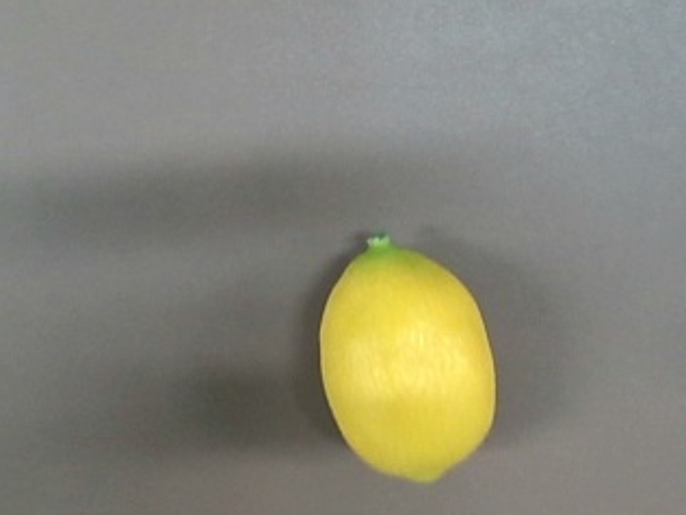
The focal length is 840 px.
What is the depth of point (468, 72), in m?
0.31
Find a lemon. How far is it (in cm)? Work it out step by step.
Pixel: (407, 373)
Edge pixels: (407, 249), (407, 479)
Apparent size = 479 − 249 = 230 px
Physical size ≈ 7.9 cm
Depth = focal length × physical size ÷ apparent size = 840 × 7.9 ÷ 230 = 28.9 cm
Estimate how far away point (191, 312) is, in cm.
32.7
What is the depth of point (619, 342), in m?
0.32
